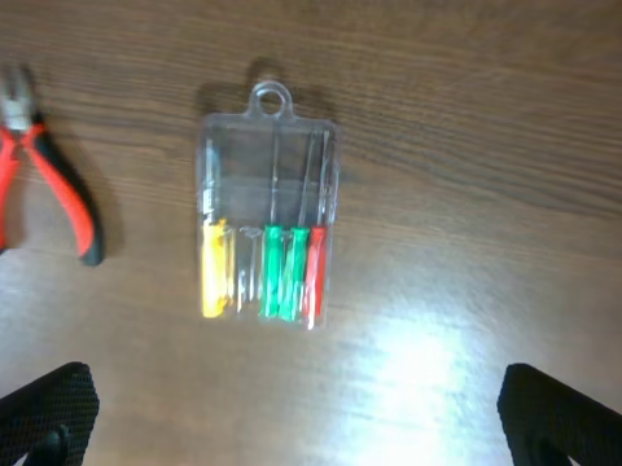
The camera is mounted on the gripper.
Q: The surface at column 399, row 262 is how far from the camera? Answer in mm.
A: 239 millimeters
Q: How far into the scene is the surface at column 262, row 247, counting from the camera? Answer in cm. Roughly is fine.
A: 24 centimeters
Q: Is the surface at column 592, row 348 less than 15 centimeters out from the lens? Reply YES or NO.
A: NO
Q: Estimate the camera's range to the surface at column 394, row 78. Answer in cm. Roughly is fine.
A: 21 centimeters
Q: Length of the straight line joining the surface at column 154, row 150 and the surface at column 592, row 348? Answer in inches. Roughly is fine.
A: 11 inches
